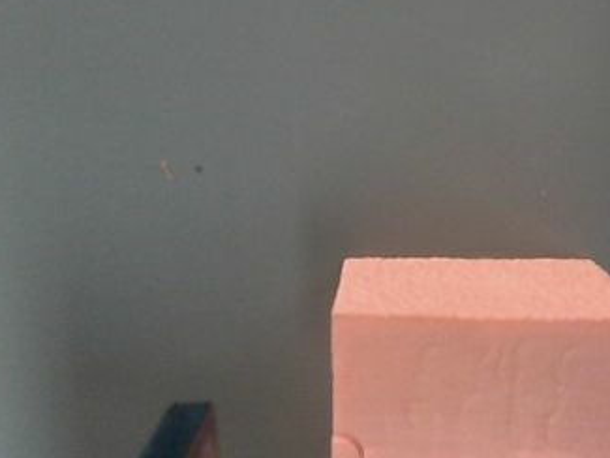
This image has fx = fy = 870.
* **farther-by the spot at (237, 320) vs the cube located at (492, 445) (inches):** 2.6
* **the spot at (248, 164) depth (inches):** 7.8
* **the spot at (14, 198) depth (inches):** 8.0
